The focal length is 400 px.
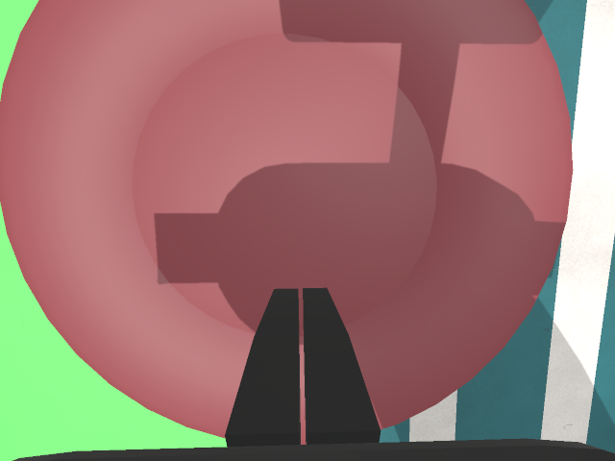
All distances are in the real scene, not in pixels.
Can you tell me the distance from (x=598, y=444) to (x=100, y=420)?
0.745ft

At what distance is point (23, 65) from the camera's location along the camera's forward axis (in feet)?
0.442

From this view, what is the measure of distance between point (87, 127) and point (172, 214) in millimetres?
42

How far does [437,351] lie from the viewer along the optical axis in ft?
0.523

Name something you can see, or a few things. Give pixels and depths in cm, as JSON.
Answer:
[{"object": "plate", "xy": [283, 185], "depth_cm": 15.3}]

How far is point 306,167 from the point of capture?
15.1 centimetres

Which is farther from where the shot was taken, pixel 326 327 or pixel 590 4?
pixel 590 4

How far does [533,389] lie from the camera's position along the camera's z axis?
0.176 m

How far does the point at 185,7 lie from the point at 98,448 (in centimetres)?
19.4

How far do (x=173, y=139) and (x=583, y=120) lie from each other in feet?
0.501

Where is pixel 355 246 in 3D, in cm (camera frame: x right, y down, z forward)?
(1.9, 0.6, 15.8)

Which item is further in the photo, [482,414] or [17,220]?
[482,414]

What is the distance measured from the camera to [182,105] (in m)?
0.147

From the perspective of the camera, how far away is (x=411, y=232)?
0.514 ft

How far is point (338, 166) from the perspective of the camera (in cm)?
15.1

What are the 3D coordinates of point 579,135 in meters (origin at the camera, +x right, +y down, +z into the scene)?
(0.102, -0.036, 0.151)

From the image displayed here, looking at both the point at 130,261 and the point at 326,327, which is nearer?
the point at 326,327

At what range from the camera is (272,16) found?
0.138 m
